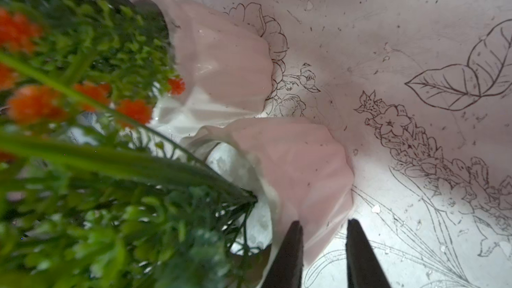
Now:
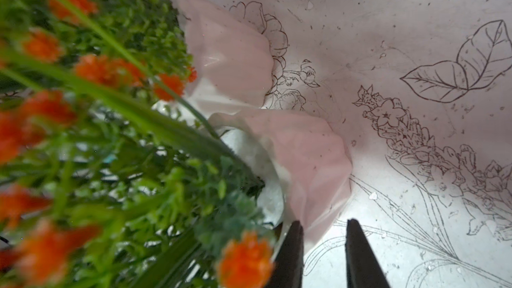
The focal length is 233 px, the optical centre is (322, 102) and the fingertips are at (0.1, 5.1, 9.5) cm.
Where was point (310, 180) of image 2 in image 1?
[303, 198]
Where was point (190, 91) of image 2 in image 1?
[183, 100]
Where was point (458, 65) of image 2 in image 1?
[469, 69]
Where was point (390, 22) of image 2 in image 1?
[394, 22]
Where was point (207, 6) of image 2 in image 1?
[201, 11]
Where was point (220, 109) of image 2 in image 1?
[215, 118]
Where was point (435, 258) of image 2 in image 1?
[442, 278]
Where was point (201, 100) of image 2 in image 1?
[195, 109]
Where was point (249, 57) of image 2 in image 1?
[245, 62]
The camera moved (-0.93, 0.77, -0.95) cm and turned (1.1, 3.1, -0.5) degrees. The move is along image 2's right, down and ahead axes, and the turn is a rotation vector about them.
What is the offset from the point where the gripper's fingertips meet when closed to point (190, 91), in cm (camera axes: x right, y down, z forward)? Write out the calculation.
Match in image 1: (183, 100)
Lens distortion: small
Corrected for the turn = (183, 100) rotated by (-1.1, -3.1, 0.5) degrees = (165, 103)
Disparity in x = 165 - 190 = -25 px
Pixels from centre = 165 - 322 = -157 px
Depth = (focal length · move right - pixels from centre · move ahead) / disparity = (233 · (-0.93) - (-157) · (-0.95)) / (-25) = (-216.69 - 149.15) / (-25) = -365.84 / (-25) = 14.6 cm
Right of the camera = (x - centre x) · depth / focal length = (190 - 322) · 14.6 / 233 = -8.3 cm
Down from the camera = (y - centre y) · depth / focal length = (91 - 102) · 14.6 / 233 = -0.7 cm
Offset = (right, down, depth) - fingertips = (-8.3, -0.7, 14.6) - (0.1, 5.1, 9.5) = (-8.4, -5.8, 5.1) cm
Would closing now pinch that exact spot? no
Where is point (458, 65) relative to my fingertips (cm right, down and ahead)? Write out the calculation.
Match in image 1: (469, 69)
Lens distortion: small
Corrected for the turn = (469, 69) rotated by (-1.1, -3.1, 0.5) degrees = (452, 76)
Disparity in y = 76 - 65 = 11 px
Pixels from centre = 76 - 102 = -26 px
Depth = (focal length · move down - pixels from centre · move ahead) / disparity = (233 · 0.77 - (-26) · (-0.95)) / 11 = (179.41 - 24.7) / 11 = 154.71 / 11 = 14.1 cm
Right of the camera = (x - centre x) · depth / focal length = (458 - 322) · 14.1 / 233 = 8.2 cm
Down from the camera = (y - centre y) · depth / focal length = (65 - 102) · 14.1 / 233 = -2.2 cm
Offset = (right, down, depth) - fingertips = (8.2, -2.2, 14.1) - (0.1, 5.1, 9.5) = (8.1, -7.3, 4.6) cm
Would closing now pinch that exact spot? no
